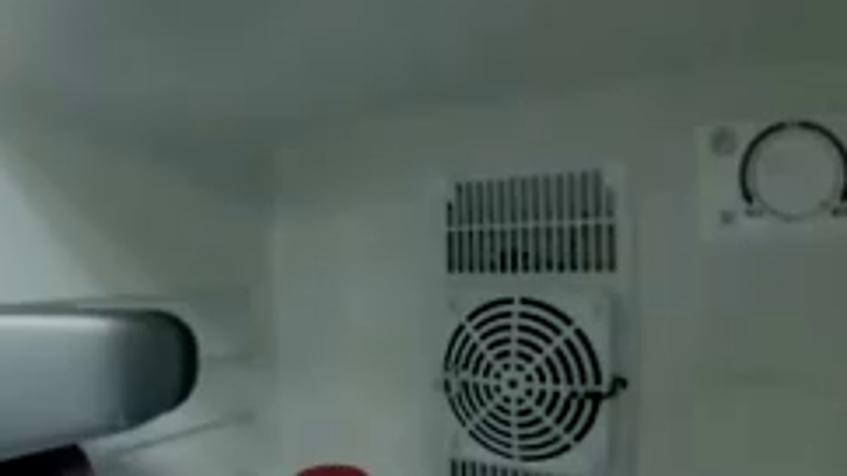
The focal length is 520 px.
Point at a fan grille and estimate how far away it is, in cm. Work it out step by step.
Pixel: (526, 386)
Edge pixels: (463, 320), (582, 439)
Span in pixels = sqrt((582 - 463)^2 + (439 - 320)^2) = 168 px
Physical span ≈ 8.0 cm
Depth = focal length * physical span / span in pixels = 520 * 8.0 / 168 = 24.8 cm
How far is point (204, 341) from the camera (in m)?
0.293
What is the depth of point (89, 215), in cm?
23.6
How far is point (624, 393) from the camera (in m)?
0.224
